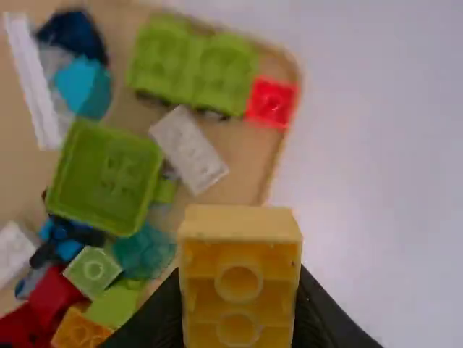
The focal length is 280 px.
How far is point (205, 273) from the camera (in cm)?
7.4
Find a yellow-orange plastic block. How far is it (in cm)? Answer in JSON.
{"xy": [239, 272], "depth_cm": 7.5}
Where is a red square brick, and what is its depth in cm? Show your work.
Location: (272, 103)
Endpoints: (265, 126), (276, 81)
Span in the image = √((276 - 265)² + (126 - 81)²) = 46 px
Real span ≈ 3.4 cm
Depth = focal length · real span / span in the image = 280 · 3.4 / 46 = 20.7 cm
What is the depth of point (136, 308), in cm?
20.2
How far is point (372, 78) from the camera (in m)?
0.233
